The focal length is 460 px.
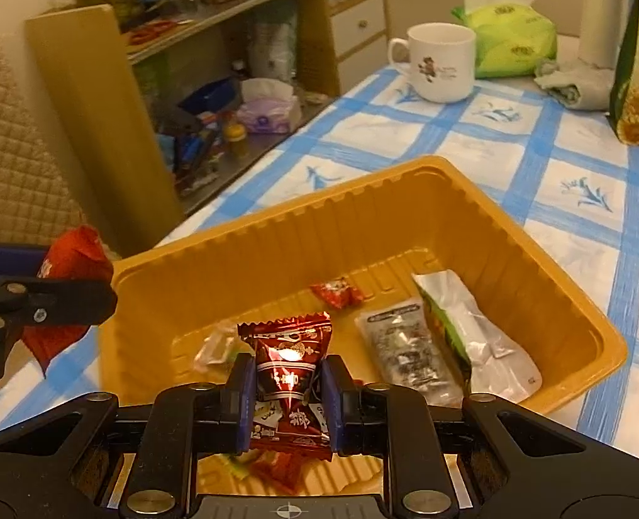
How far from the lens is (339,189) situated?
0.335 meters

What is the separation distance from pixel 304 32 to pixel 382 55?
319 millimetres

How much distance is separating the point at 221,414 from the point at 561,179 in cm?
42.8

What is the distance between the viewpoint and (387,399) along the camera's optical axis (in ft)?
0.307

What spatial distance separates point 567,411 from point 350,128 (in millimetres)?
376

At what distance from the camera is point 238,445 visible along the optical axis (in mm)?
90

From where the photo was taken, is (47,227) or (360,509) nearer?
(360,509)

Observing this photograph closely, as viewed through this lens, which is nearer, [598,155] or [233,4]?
[598,155]

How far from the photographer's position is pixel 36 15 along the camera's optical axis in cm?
80.9

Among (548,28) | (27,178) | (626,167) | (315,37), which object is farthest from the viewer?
(315,37)

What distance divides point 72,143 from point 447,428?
1191mm

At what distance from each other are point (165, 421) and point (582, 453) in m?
0.073

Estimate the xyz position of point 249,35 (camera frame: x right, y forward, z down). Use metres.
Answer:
(-0.190, 1.209, -0.629)

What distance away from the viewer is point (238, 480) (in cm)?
25.3

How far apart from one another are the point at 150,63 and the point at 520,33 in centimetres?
95.4

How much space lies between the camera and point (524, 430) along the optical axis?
3.09 inches

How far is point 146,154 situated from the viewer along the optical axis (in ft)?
2.753

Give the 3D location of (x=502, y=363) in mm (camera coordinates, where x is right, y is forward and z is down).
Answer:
(110, 263, 62)

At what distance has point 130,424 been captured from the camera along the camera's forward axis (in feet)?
0.272

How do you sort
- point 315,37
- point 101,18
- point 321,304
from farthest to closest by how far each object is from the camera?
1. point 315,37
2. point 101,18
3. point 321,304

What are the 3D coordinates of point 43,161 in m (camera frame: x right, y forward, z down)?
(-0.545, 0.804, -0.195)

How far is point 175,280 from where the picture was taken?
1.043 feet
